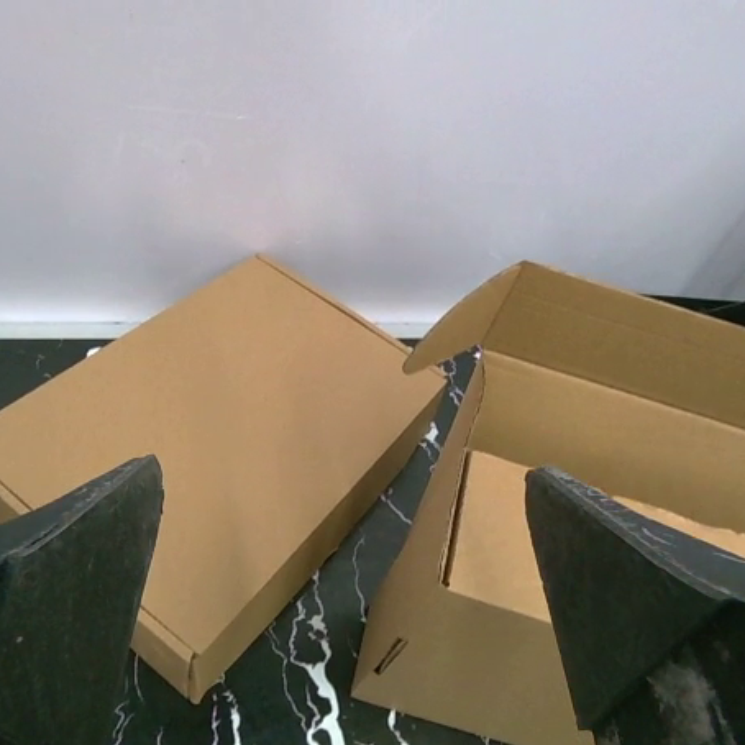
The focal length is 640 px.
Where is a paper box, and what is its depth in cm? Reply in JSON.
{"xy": [276, 409], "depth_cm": 40.6}
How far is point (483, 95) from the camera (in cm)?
44.2
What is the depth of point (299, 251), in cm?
51.2
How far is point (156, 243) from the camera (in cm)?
47.7
